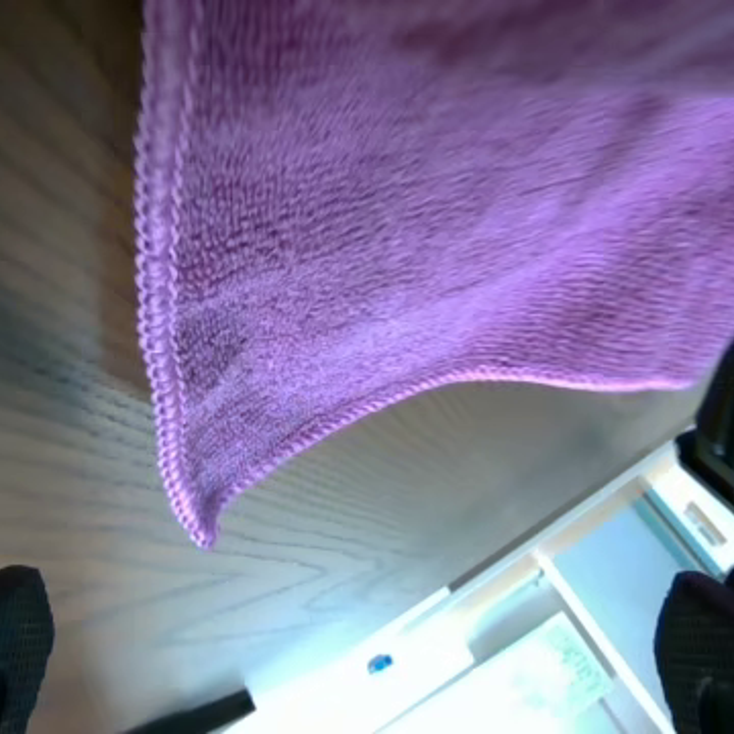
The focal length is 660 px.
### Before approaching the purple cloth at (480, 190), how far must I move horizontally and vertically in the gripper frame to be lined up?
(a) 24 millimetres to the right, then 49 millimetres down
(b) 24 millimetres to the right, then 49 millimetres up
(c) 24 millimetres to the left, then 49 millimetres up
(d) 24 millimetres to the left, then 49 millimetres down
(b)

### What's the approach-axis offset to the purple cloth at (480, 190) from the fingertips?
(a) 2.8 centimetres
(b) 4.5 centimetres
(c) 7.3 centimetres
(b)

